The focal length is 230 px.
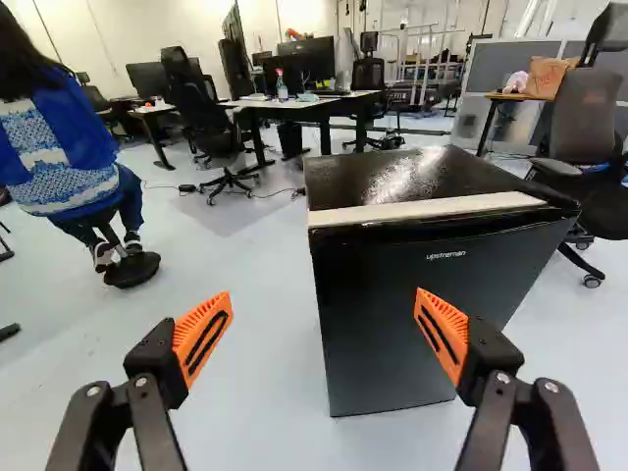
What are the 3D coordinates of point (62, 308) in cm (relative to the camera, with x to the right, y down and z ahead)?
(-153.3, 37.2, 133.4)

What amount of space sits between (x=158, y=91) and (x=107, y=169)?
2346mm

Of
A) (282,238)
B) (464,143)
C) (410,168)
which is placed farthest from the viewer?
(464,143)

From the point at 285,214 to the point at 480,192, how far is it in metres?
1.77

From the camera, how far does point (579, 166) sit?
1186 millimetres

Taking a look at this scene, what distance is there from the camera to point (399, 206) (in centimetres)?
42.5

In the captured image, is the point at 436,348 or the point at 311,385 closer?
the point at 436,348

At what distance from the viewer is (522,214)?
1.283 ft

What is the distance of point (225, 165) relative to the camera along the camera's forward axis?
224.3 cm

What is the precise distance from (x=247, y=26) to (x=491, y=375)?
21.774 ft

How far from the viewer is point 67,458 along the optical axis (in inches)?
2.92

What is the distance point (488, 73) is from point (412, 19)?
4.02m

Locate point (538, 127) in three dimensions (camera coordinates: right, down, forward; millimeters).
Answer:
(2396, -1321, 2559)

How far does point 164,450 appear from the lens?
0.261 feet

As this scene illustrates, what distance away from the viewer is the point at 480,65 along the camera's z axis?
2.58 m

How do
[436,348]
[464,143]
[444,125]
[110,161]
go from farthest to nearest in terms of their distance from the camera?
[444,125] → [464,143] → [110,161] → [436,348]

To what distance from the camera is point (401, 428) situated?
2.609 feet

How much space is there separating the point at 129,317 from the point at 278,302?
808mm

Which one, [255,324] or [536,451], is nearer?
[536,451]

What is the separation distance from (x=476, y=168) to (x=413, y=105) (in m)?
5.33

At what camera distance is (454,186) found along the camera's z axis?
478 millimetres

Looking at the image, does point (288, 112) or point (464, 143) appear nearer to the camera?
point (288, 112)

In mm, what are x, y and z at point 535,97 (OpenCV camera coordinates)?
(1934, -1351, 2083)
